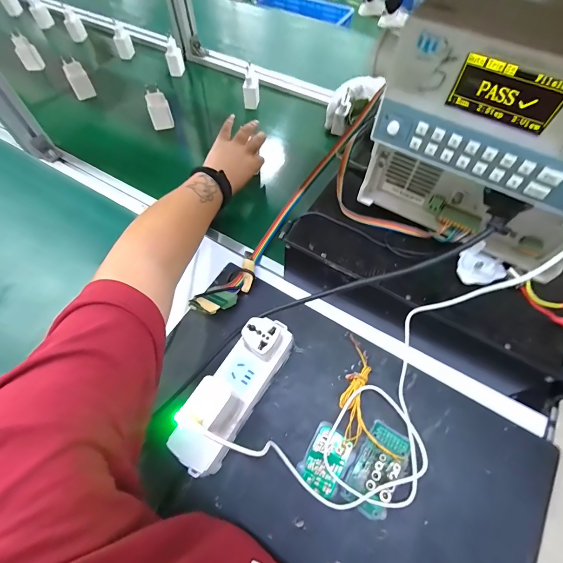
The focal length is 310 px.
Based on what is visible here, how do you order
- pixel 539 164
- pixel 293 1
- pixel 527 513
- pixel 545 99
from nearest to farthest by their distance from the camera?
pixel 545 99 → pixel 539 164 → pixel 527 513 → pixel 293 1

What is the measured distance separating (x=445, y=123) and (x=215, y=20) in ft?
4.738

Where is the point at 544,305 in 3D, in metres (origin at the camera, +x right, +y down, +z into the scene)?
(0.264, 0.025, 0.312)

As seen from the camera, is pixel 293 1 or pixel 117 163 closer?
pixel 117 163

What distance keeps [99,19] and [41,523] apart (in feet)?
3.777

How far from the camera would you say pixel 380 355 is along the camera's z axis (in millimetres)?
384

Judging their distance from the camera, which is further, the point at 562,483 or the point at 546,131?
the point at 562,483

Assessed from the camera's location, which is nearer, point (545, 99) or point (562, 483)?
point (545, 99)

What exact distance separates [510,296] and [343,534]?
293mm

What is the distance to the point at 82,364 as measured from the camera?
0.207 meters

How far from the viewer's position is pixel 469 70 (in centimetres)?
19.9

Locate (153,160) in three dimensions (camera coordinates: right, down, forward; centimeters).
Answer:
(-29.4, -27.9, 71.4)

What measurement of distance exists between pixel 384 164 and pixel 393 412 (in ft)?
0.909

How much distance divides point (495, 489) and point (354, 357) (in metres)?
0.185

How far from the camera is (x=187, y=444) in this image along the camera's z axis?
0.312m

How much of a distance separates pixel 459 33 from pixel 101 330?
0.306m

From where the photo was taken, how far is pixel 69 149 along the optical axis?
63.8cm

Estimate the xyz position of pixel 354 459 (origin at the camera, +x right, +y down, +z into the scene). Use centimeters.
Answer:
(7.8, 18.9, 32.9)

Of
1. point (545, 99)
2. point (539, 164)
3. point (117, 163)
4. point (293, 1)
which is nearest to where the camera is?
point (545, 99)

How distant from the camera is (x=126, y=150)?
67.6 centimetres

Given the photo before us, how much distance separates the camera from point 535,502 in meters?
0.310

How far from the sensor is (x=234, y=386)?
0.337 meters

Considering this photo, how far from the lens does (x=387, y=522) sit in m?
0.306
